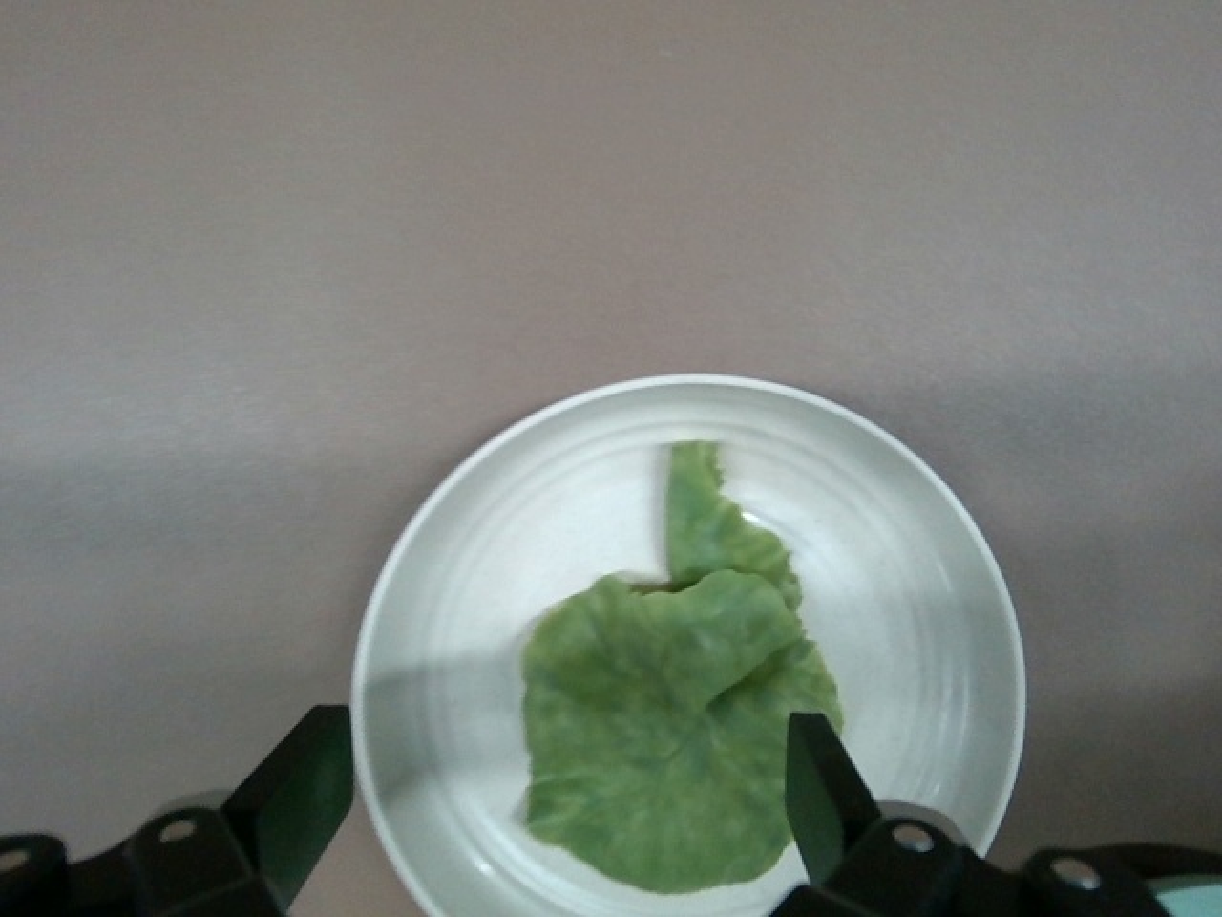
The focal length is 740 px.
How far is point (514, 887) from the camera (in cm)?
23.0
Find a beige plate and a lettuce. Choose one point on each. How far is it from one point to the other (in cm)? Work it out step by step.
Beige plate: pixel (478, 556), depth ~ 22.2 cm
Lettuce: pixel (667, 726), depth ~ 22.6 cm
Offset across the image ~ 7.7 cm
Depth offset = 22.6 - 22.2 = 0.4 cm
Straight-line distance = sqrt(offset across the image**2 + depth offset**2) = sqrt(7.7**2 + 0.4**2) = 7.7 cm
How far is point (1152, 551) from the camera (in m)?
0.243
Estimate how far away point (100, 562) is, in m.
0.235
